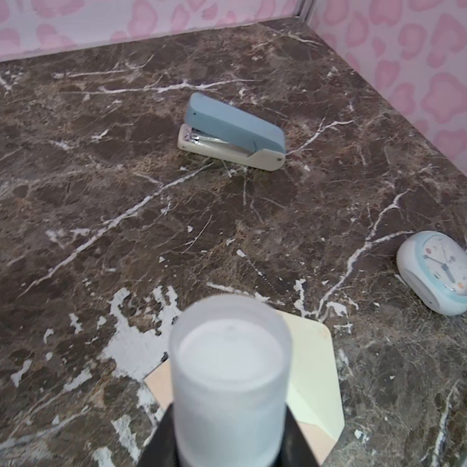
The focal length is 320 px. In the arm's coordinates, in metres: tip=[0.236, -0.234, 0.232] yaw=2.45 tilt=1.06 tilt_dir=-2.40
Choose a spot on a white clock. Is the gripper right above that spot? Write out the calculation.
White clock: pixel (440, 272)
Going straight down, the gripper lands at: (223, 421)
Error right in the picture: about 0.322 m
Error up in the picture: about 0.171 m
Picture right, in the arm's axes = (cos(yaw), sin(yaw)) = (cos(2.45), sin(2.45)) = (-0.770, 0.638)
Picture up, in the arm's axes = (-sin(yaw), cos(yaw)) = (-0.638, -0.770)
Move = error right * picture right + error up * picture up = 0.322 * (-0.770, 0.638) + 0.171 * (-0.638, -0.770) = (-0.357, 0.074) m
Goal = tip + move = (0.236, -0.234) + (-0.357, 0.074) = (-0.121, -0.160) m
Length of the move = sqrt((-0.357)^2 + 0.074^2) = 0.365 m
Lined up (within 0.02 m)? 0.365 >= 0.02, so no
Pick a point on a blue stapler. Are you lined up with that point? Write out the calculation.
Blue stapler: pixel (233, 133)
Going straight down, the gripper lands at: (223, 421)
Error right in the picture: about 0.056 m
Error up in the picture: about 0.328 m
Picture right, in the arm's axes = (cos(yaw), sin(yaw)) = (cos(2.45), sin(2.45)) = (-0.770, 0.638)
Picture up, in the arm's axes = (-sin(yaw), cos(yaw)) = (-0.638, -0.770)
Move = error right * picture right + error up * picture up = 0.056 * (-0.770, 0.638) + 0.328 * (-0.638, -0.770) = (-0.252, -0.217) m
Goal = tip + move = (0.236, -0.234) + (-0.252, -0.217) = (-0.016, -0.451) m
Length of the move = sqrt((-0.252)^2 + (-0.217)^2) = 0.333 m
Lined up (within 0.02 m)? 0.333 >= 0.02, so no
